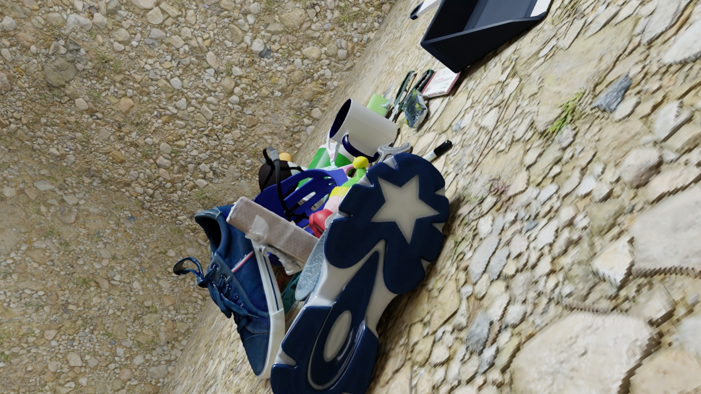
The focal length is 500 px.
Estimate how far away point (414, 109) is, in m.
0.789
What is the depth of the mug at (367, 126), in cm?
88.6
